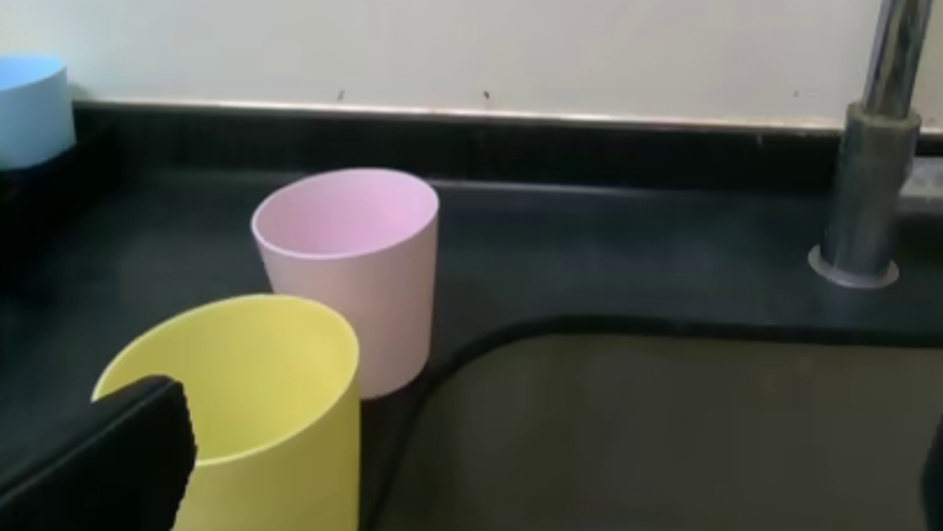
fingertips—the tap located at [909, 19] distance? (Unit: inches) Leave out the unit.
13.9
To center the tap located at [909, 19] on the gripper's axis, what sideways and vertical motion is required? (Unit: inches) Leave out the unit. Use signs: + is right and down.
6.8, 1.5
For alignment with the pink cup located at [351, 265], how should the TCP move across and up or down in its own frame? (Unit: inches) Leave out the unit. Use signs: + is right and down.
-3.3, 3.8
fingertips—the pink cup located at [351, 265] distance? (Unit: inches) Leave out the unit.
8.4
